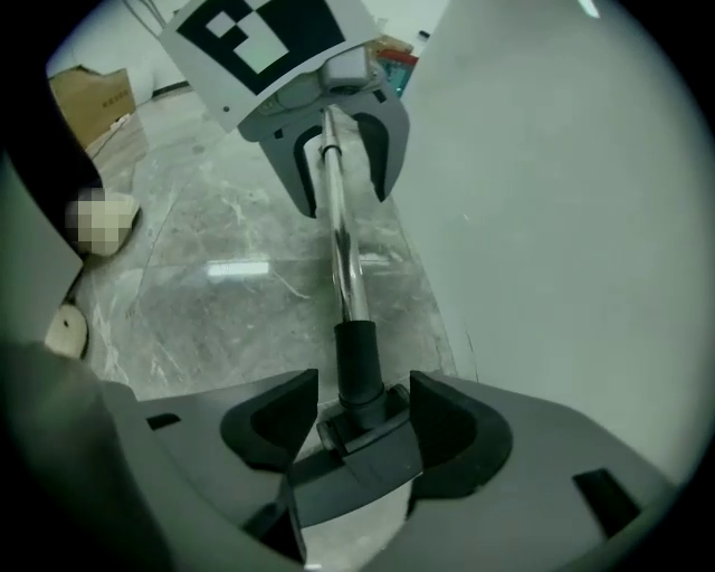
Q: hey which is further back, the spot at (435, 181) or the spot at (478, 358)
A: the spot at (435, 181)
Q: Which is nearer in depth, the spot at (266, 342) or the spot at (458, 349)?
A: the spot at (266, 342)
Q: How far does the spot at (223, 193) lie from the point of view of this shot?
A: roughly 20.3 cm
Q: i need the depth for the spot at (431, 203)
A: roughly 25.2 cm
